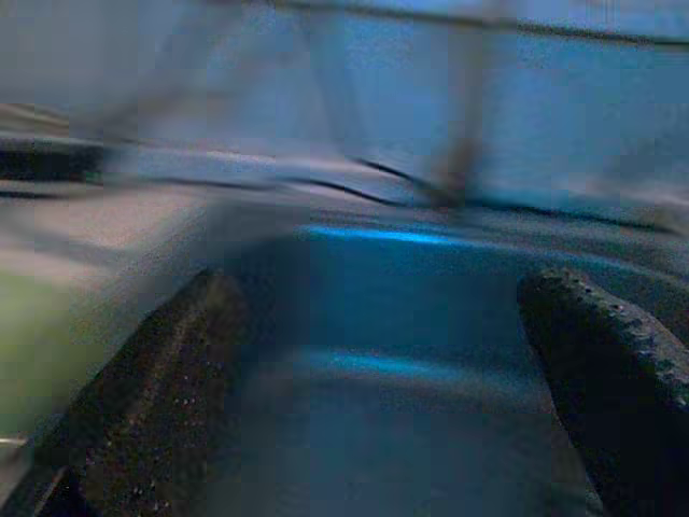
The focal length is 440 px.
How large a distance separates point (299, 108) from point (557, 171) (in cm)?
29.9

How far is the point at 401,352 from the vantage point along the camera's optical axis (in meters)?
0.484

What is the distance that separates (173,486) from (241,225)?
36.5 centimetres

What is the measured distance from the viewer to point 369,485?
0.372 m

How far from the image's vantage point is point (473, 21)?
416 millimetres

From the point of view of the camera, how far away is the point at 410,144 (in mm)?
480

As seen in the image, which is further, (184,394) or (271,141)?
(271,141)

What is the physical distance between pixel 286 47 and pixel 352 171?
14.5 centimetres

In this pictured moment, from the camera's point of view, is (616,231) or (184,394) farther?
(616,231)

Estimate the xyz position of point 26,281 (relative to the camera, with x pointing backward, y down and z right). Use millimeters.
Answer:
(-275, 16, -204)

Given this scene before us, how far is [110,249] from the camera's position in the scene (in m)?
0.349

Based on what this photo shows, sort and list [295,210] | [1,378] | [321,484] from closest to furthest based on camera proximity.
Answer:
[1,378] < [321,484] < [295,210]

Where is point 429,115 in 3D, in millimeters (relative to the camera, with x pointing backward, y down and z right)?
(-462, -150, 87)

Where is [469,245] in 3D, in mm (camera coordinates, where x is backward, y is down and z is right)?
(-439, -12, 124)

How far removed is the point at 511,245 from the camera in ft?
1.445

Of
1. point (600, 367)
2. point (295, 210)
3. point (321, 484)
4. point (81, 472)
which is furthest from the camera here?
point (295, 210)

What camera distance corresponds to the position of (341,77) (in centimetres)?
45.0

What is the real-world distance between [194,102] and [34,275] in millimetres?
267

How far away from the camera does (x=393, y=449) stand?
1.335 feet

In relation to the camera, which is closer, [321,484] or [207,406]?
[207,406]

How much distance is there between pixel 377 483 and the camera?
1.230 feet

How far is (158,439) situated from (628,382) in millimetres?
70

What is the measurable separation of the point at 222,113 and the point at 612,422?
19.18 inches
